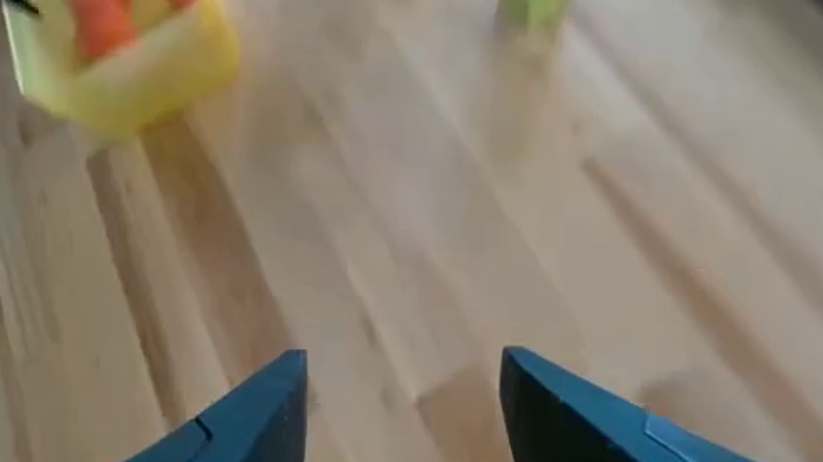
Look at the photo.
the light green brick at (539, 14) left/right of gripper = Right
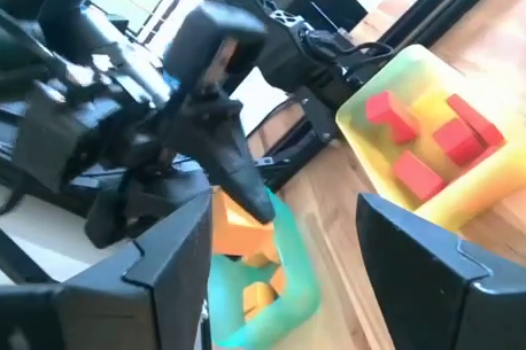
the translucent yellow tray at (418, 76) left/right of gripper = Right
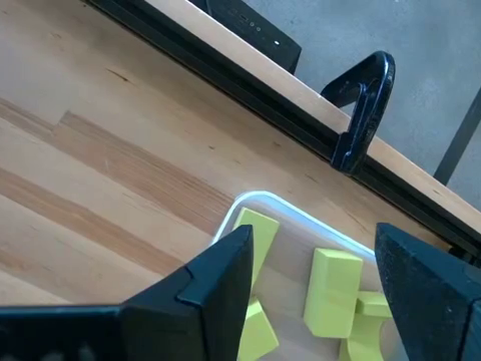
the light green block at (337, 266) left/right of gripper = Right
